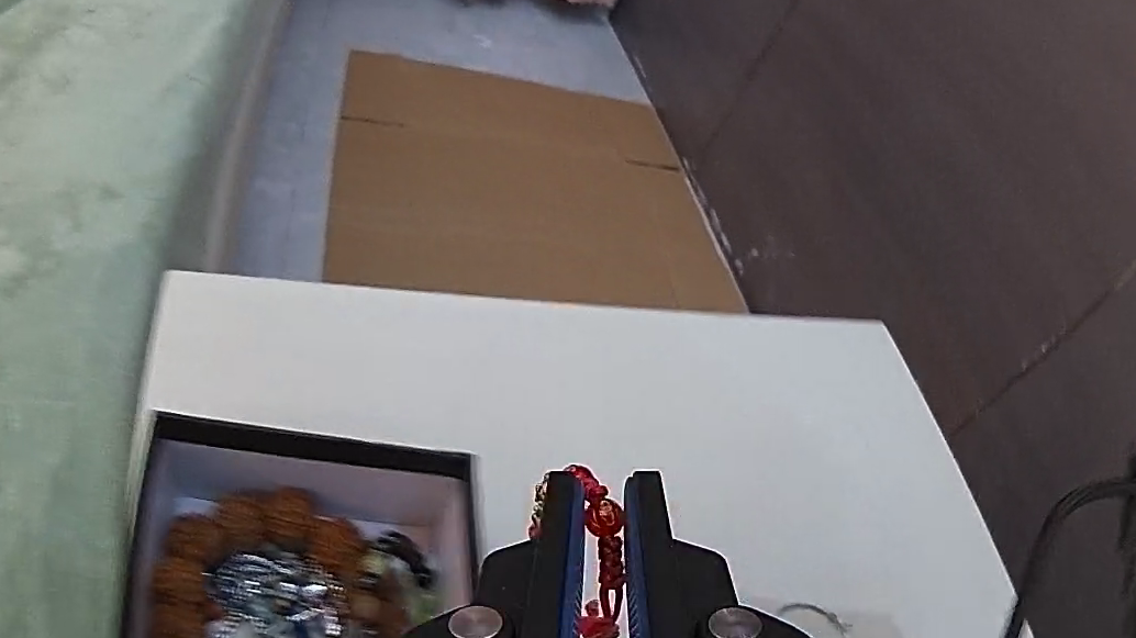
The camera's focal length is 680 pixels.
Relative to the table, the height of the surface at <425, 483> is 4.7 cm.
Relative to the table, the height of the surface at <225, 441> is 5.2 cm.
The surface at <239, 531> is 3.1 cm above the table.
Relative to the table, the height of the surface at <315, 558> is 2.1 cm.
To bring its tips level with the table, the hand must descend 13.1 cm.
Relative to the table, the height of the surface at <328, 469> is 4.5 cm.
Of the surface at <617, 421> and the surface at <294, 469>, the surface at <294, 469> is higher.
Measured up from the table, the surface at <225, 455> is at 4.7 cm.
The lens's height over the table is 24.3 cm.
